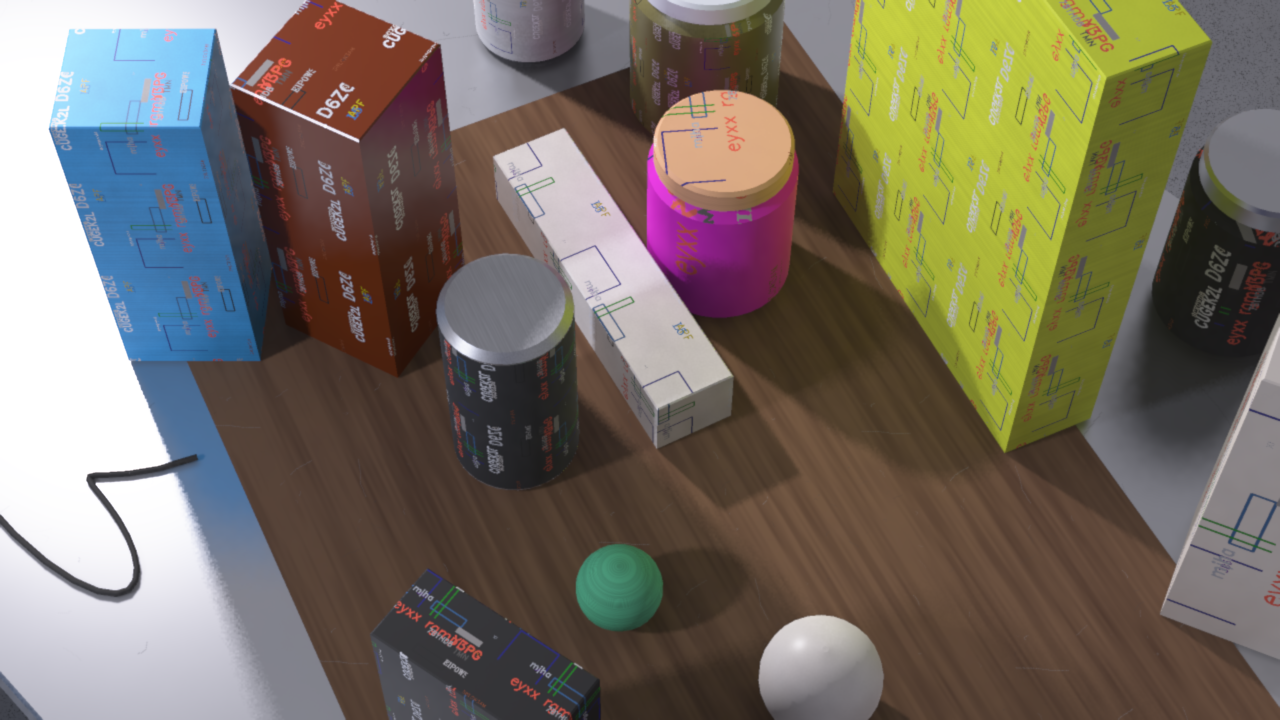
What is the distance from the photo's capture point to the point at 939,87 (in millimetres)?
1016

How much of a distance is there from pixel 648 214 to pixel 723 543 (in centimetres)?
18.3

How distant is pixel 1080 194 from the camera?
92.6 cm

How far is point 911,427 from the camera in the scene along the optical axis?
1.109m

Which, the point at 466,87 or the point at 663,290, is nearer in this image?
the point at 663,290

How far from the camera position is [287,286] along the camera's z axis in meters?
1.111

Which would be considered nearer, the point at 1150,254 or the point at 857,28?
the point at 857,28

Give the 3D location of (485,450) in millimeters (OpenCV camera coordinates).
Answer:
(-78, 46, 1055)

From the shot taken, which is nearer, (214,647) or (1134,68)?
(1134,68)

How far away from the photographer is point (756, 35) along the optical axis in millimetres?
1145

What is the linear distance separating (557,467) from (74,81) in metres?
0.305

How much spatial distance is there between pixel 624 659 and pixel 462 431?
5.52 inches

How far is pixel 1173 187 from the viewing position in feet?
6.785

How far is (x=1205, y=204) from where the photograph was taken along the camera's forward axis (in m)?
1.062

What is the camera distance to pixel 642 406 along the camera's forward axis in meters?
1.093

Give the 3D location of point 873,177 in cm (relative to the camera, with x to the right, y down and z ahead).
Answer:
(12.6, -9.9, 113.5)

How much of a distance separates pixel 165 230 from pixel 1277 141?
1.838 ft
